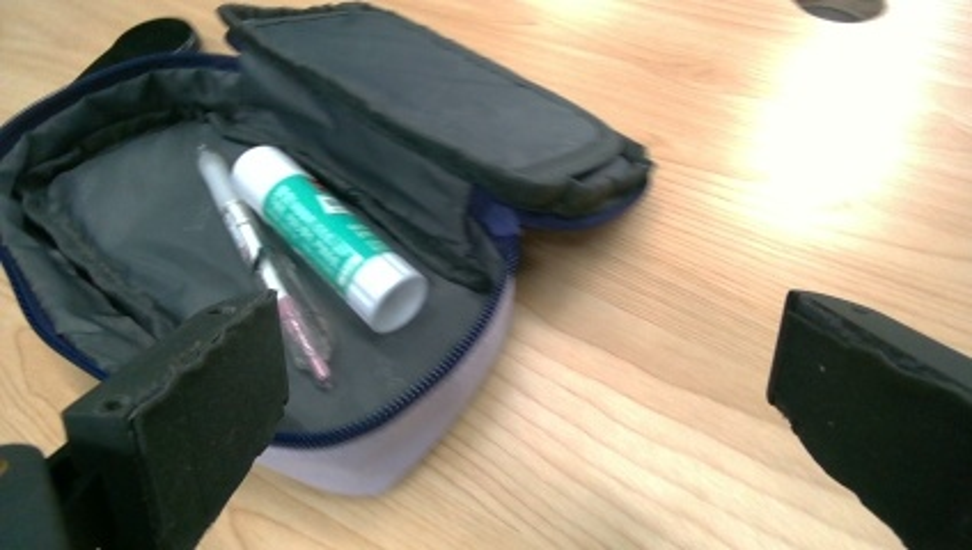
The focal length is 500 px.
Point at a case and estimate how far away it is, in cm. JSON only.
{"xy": [459, 154], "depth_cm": 16.8}
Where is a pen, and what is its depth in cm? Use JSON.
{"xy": [308, 347], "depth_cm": 17.8}
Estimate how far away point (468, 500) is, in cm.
15.6
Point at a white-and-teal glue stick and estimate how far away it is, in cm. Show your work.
Pixel: (372, 278)
Edges: (305, 258), (349, 214)
Apparent span = sqrt((349 - 305)^2 + (258 - 214)^2) = 62 px
Real span ≈ 2.2 cm
Distance from the camera = focal length * real span / apparent span = 500 * 2.2 / 62 = 17.7 cm
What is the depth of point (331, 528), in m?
0.154
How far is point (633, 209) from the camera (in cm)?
21.7
